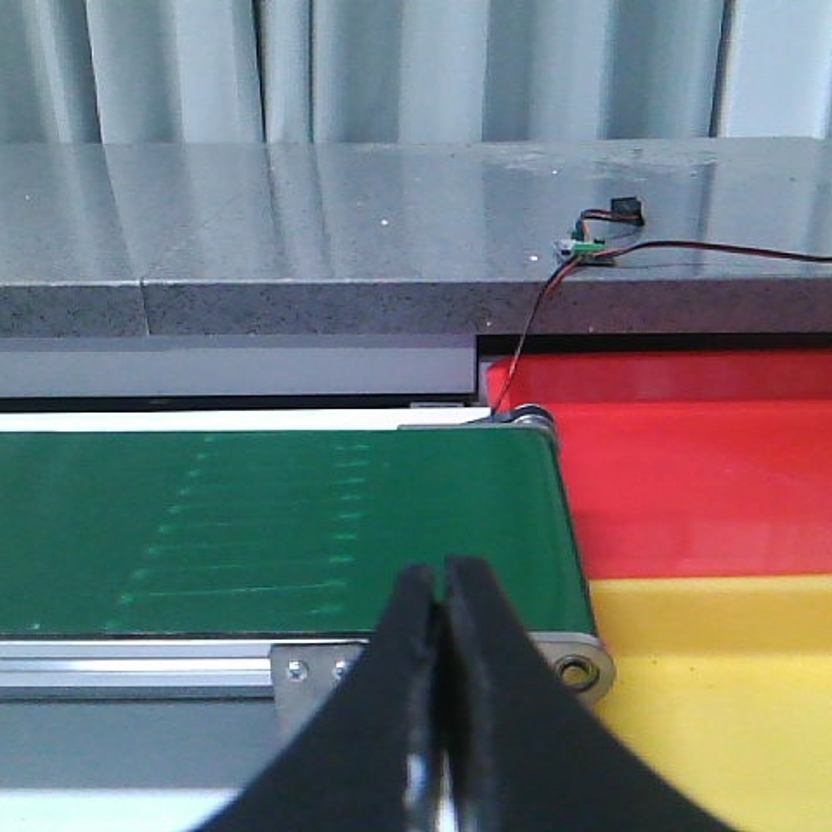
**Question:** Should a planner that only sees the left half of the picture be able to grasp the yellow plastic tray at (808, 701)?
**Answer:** no

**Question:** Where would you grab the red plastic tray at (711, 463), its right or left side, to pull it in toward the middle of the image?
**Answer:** left

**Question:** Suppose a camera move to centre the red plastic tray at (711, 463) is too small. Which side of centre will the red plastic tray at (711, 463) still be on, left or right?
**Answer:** right

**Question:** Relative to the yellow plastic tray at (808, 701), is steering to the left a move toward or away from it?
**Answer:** away from

